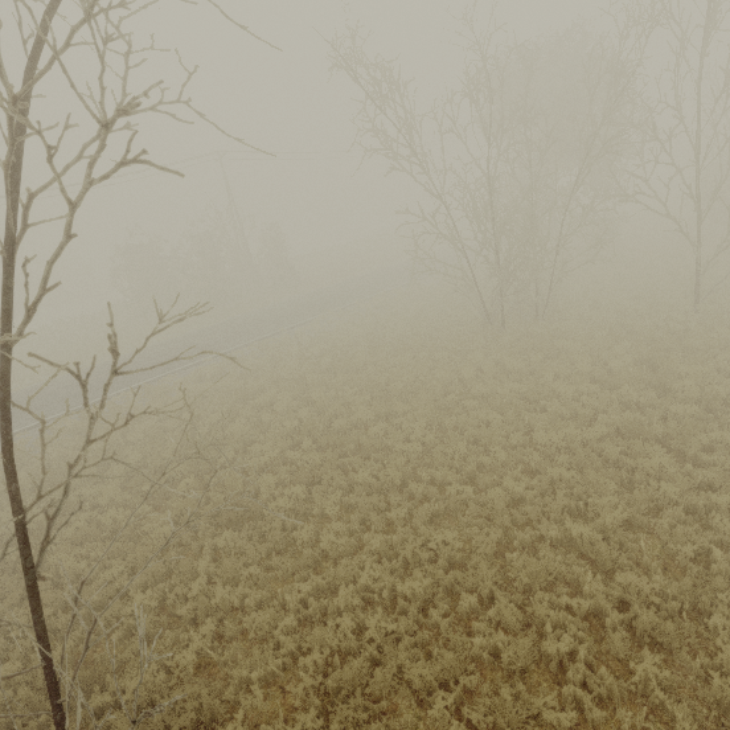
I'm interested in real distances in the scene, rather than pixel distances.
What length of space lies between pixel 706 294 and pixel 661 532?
12929mm

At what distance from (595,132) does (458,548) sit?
14531mm

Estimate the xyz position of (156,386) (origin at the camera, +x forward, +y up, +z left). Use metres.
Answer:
(19.33, -0.94, 9.34)

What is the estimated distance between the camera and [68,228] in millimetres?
4315

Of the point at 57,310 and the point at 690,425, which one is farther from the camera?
the point at 57,310

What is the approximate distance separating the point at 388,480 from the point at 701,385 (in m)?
9.20

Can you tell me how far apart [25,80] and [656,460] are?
12.1m

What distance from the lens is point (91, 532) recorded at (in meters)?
11.2

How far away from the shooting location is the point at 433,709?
19.9 feet

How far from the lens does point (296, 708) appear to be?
22.1 feet

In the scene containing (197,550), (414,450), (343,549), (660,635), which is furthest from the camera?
(414,450)

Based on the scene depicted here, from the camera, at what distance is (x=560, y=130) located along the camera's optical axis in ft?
84.0

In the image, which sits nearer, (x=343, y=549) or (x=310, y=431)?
(x=343, y=549)

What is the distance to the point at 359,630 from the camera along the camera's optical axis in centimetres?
767

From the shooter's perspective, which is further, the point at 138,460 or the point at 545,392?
the point at 138,460

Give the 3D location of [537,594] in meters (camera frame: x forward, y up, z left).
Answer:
(7.27, -3.89, -2.95)

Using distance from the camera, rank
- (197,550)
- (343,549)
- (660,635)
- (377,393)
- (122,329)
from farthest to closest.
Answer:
(122,329) → (377,393) → (197,550) → (343,549) → (660,635)

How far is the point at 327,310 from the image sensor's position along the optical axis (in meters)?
27.6

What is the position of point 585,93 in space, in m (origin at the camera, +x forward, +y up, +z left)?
(22.79, 15.21, -12.32)

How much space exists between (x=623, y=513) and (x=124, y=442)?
626 inches

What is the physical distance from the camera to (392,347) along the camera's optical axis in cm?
2023
